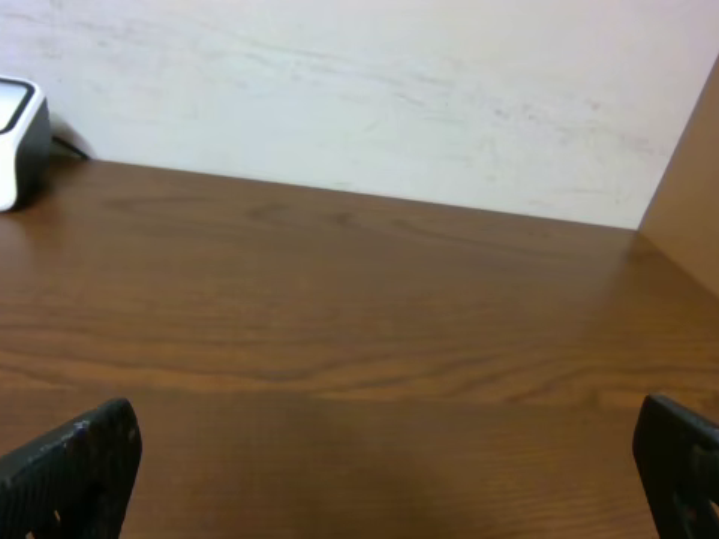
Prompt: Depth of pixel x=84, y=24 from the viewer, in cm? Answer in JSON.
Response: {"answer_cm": 49.8}

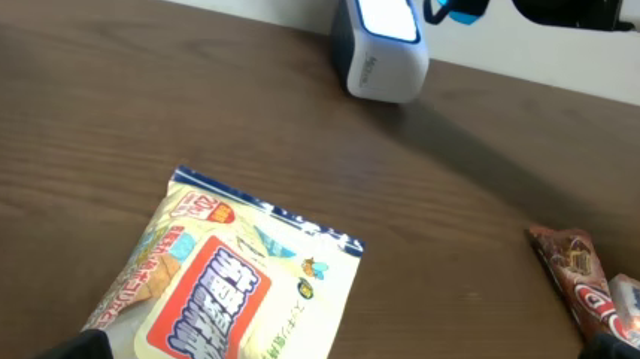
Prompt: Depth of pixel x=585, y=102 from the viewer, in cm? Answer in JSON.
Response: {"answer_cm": 73.9}

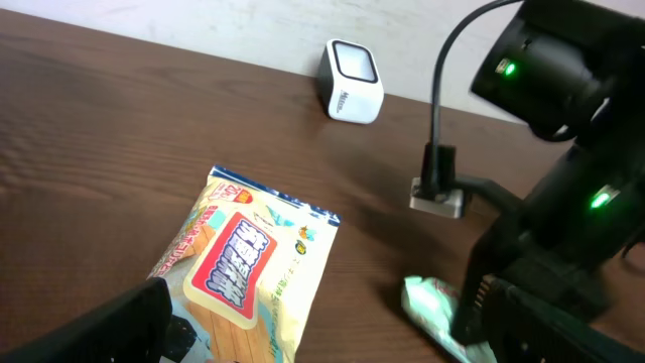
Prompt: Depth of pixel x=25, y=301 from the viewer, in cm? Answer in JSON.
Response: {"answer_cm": 20.4}

